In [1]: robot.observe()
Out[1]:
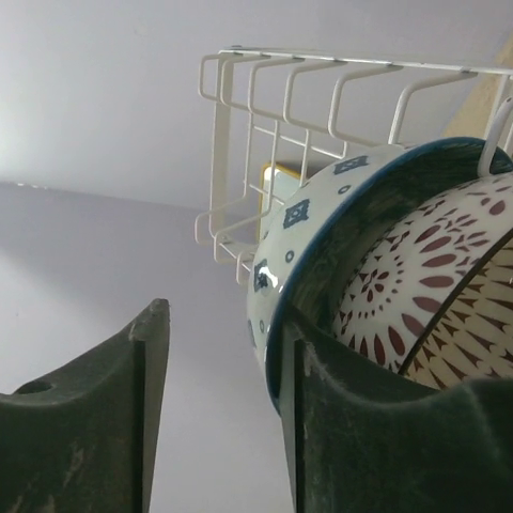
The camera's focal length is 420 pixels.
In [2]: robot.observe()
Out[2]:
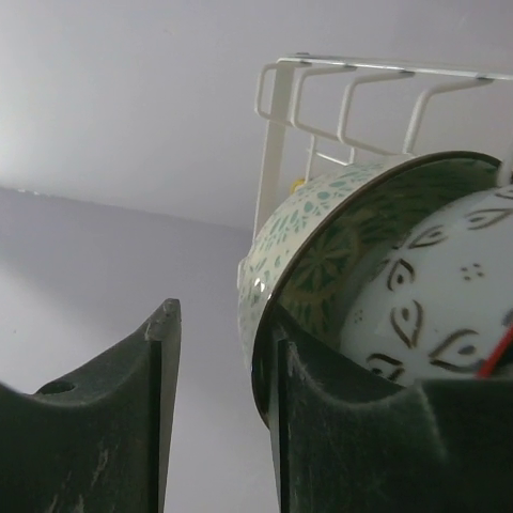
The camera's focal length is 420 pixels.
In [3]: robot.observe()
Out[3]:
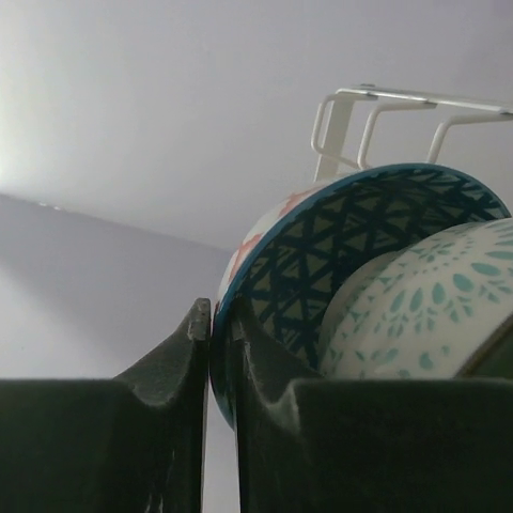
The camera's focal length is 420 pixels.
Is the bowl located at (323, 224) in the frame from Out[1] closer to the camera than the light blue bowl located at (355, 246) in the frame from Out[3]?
yes

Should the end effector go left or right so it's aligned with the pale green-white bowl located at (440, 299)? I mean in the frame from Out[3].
right

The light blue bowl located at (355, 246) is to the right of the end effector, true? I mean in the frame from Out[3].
yes

